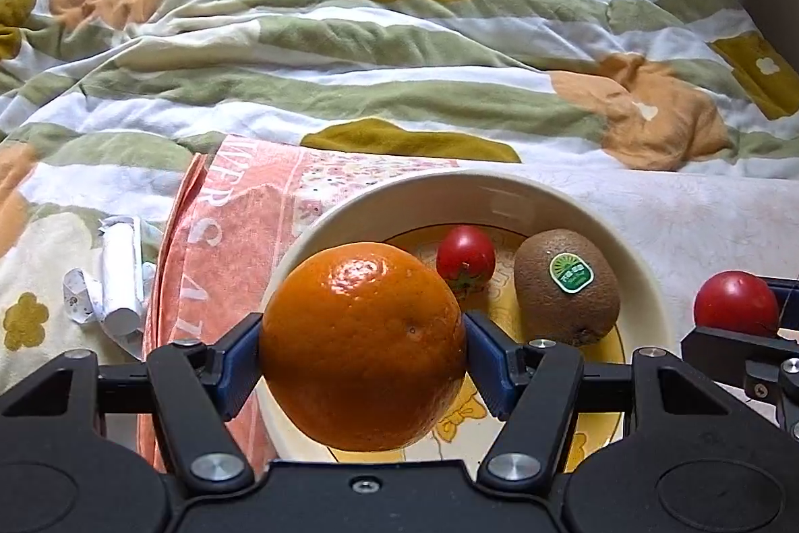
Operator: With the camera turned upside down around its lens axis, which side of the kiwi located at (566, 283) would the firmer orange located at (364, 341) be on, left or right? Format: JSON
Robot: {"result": "right"}
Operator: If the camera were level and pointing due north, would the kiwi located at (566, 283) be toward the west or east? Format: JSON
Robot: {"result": "east"}
